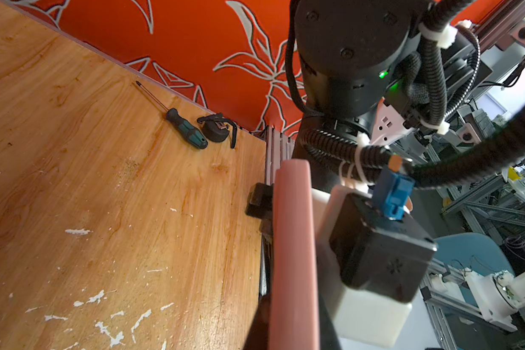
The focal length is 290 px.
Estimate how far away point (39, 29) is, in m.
0.577
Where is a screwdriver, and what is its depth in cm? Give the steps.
Pixel: (189, 132)
Edge pixels: (135, 82), (205, 147)
Size in the image = √((205 − 135)² + (147 − 82)²) = 96 px
True size ≈ 21.7 cm
Depth = focal length × true size / size in the image = 290 × 21.7 / 96 = 65.6 cm
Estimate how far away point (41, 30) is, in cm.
57.6
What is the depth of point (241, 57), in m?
0.727
